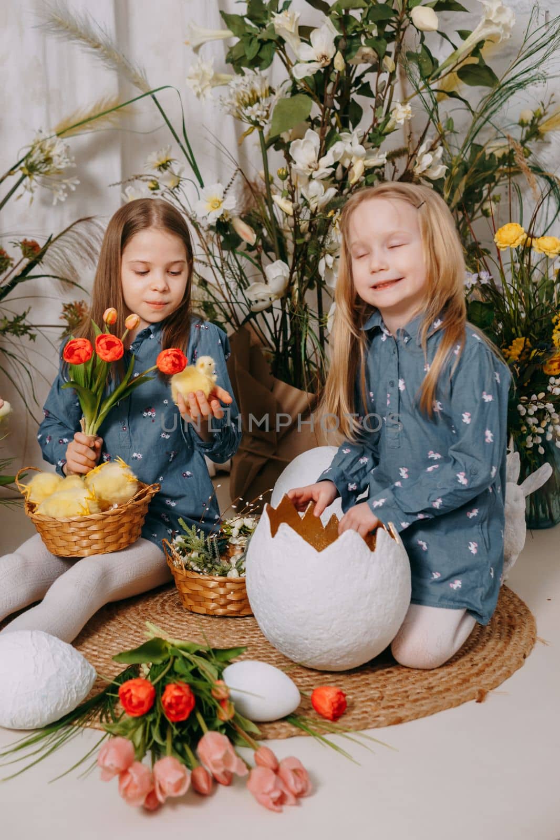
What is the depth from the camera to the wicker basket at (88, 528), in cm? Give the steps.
Edges: (16, 477), (153, 497)
Real size parallel to the image plane ≈ 26.1 cm
Size in the image = √((153 − 16)² + (497 − 477)²) = 138 px
Focal length ≈ 810 px
Depth = focal length × real size ÷ size in the image = 810 × 26.1 ÷ 138 = 153.2 cm
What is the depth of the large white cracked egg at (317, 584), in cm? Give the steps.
Edges: (333, 512), (333, 671)
Real size parallel to the image plane ≈ 24.8 cm
Size in the image = 671 − 512 = 159 px
Depth = focal length × real size ÷ size in the image = 810 × 24.8 ÷ 159 = 126.3 cm
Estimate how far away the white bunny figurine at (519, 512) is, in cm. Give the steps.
Edges: (548, 462), (503, 581)
Real size parallel to the image plane ≈ 24.8 cm
Size in the image = √((548 − 503)² + (581 − 462)²) = 127 px
Depth = focal length × real size ÷ size in the image = 810 × 24.8 ÷ 127 = 158.2 cm
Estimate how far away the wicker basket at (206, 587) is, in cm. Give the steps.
Edges: (165, 542), (251, 614)
Real size parallel to the image plane ≈ 21.7 cm
Size in the image = √((251 − 165)² + (614 − 542)²) = 112 px
Depth = focal length × real size ÷ size in the image = 810 × 21.7 ÷ 112 = 156.9 cm
